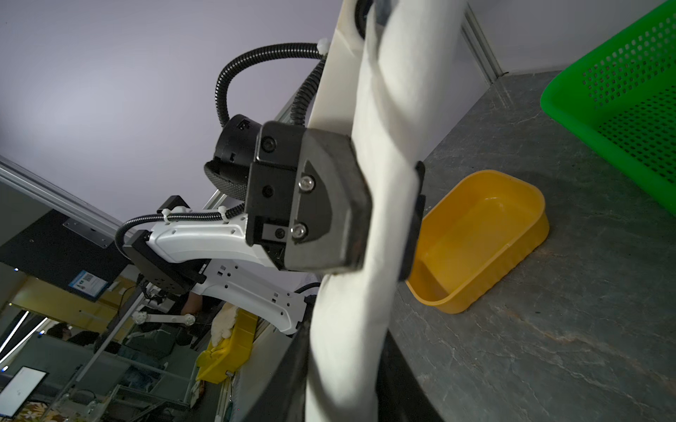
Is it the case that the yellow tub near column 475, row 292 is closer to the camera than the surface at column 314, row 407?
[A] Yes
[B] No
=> [B]
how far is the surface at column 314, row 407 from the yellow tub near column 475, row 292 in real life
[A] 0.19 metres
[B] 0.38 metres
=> [B]
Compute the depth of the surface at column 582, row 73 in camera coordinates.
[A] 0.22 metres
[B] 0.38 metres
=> [B]
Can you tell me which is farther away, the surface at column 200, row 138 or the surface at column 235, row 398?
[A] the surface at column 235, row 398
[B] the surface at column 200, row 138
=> [A]
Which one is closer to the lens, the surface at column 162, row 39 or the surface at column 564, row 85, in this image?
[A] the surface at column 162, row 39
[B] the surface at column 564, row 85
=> [B]
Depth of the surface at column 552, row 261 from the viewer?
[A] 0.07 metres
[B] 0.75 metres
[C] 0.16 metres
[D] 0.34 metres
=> [D]
